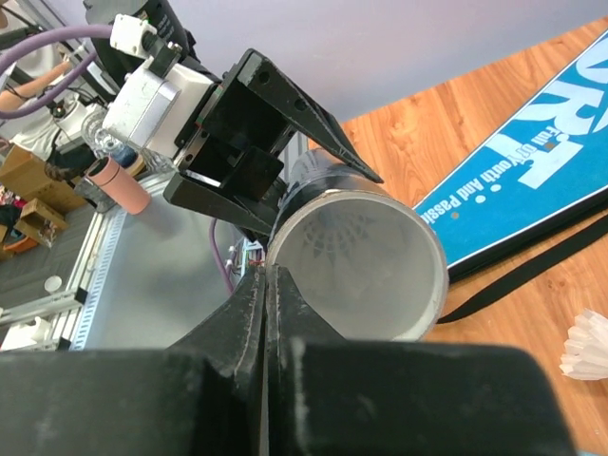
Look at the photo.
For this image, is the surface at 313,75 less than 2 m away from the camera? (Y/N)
Y
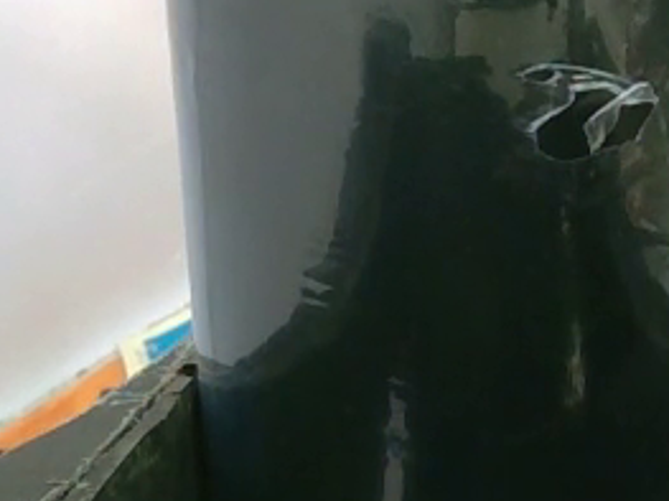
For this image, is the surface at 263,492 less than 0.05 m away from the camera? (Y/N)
N
